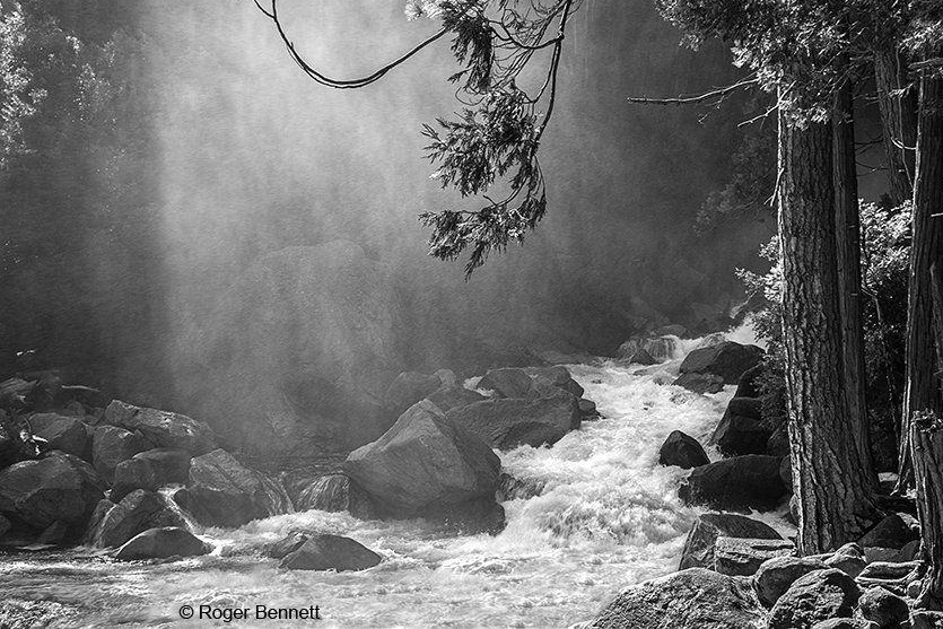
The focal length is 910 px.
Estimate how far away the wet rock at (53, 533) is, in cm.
1038.3
